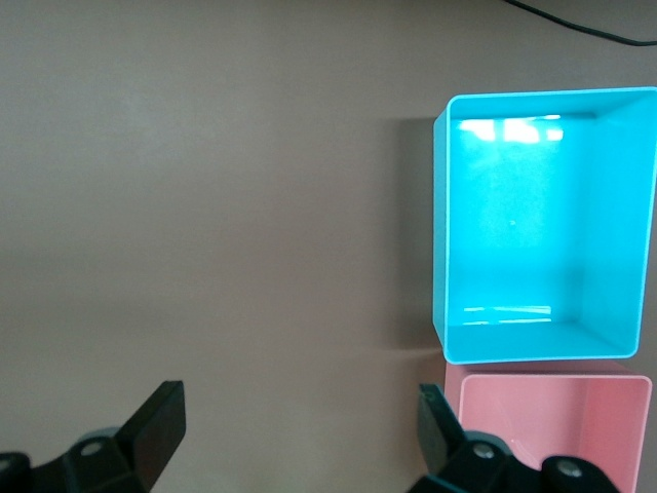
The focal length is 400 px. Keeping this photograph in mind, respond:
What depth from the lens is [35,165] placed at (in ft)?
1.800

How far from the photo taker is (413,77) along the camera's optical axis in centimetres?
52.3

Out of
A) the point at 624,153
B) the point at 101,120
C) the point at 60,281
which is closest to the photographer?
the point at 624,153

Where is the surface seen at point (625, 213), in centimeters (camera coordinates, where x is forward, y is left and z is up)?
(48.5, -36.4, 4.3)

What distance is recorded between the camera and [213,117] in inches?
21.04

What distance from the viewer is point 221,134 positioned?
0.538 m

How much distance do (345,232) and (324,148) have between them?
0.119m

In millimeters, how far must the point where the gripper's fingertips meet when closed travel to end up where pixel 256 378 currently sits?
472

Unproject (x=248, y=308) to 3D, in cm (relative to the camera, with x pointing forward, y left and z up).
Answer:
(58.3, 12.0, -8.9)

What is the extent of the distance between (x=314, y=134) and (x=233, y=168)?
0.398ft

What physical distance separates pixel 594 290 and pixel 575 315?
54 mm

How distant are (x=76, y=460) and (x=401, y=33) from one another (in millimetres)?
553

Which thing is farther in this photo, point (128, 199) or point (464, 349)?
point (128, 199)

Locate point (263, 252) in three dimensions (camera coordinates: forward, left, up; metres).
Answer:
(0.568, 0.096, -0.006)

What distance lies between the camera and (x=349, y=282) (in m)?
0.575

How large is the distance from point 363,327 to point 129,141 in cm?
42.0

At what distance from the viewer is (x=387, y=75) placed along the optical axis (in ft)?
1.713

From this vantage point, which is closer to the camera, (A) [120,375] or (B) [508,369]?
(B) [508,369]

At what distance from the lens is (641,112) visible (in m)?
0.457

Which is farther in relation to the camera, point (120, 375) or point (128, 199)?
point (120, 375)

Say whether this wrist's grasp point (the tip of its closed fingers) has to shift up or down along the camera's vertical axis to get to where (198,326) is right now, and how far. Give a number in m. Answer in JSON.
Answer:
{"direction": "down", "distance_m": 0.056}

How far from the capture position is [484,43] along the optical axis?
1.686ft

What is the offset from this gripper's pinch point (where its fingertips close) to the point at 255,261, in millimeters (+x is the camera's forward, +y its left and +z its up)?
(406, 98, 41)

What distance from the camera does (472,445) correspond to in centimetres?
10.7

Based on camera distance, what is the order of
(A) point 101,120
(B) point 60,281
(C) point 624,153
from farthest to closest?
1. (B) point 60,281
2. (A) point 101,120
3. (C) point 624,153

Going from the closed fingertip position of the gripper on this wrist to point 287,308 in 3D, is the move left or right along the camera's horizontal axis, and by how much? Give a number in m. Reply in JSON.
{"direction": "left", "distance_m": 0.052}

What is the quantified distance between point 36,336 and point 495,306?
2.257ft
